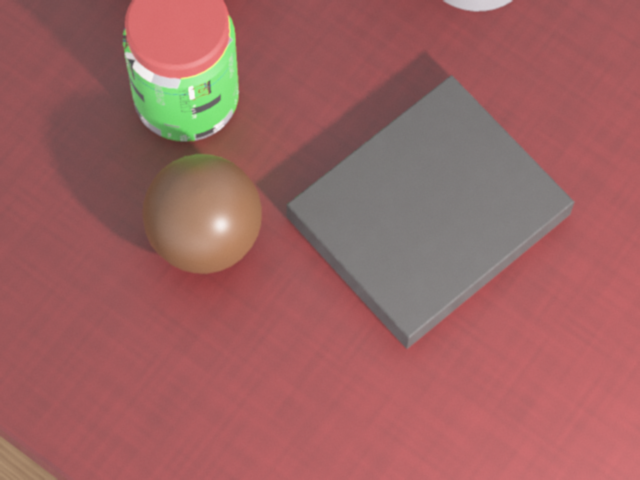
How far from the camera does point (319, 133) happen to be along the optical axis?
3.716ft

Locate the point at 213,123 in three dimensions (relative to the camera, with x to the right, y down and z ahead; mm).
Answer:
(-62, -67, 1113)

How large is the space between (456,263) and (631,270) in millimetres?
105

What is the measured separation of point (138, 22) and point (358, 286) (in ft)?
0.628

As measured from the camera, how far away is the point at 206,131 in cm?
111.8

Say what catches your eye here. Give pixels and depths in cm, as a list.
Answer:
- box (429,210): 109.3 cm
- ball (202,213): 104.4 cm

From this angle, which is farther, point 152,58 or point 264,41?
point 264,41

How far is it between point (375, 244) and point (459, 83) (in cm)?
11.3

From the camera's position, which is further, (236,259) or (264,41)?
(264,41)

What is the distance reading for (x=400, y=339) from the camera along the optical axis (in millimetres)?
1082

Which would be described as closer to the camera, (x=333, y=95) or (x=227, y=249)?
(x=227, y=249)

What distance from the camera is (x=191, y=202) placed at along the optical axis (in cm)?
104.5

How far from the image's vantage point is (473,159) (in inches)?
43.50

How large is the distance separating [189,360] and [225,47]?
17.7 centimetres

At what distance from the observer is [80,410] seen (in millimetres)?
1071

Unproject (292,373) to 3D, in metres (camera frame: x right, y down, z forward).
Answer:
(-0.015, 0.075, 1.080)

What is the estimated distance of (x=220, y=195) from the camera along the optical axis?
1048 mm

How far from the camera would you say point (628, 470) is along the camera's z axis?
1062 mm
